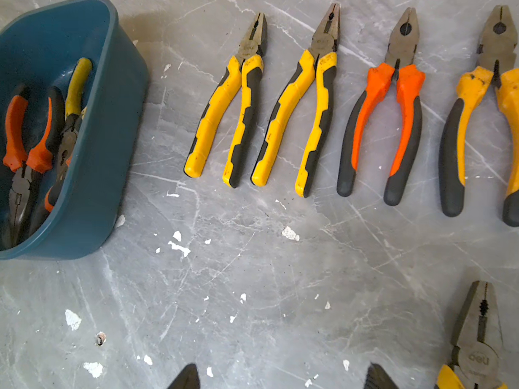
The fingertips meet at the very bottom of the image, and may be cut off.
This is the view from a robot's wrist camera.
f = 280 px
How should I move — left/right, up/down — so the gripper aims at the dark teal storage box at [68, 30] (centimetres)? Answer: 22.9 centimetres left and 12.0 centimetres up.
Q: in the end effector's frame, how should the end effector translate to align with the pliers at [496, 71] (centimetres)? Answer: 16.4 centimetres right and 8.4 centimetres up.
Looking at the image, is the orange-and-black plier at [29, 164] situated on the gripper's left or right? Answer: Left.
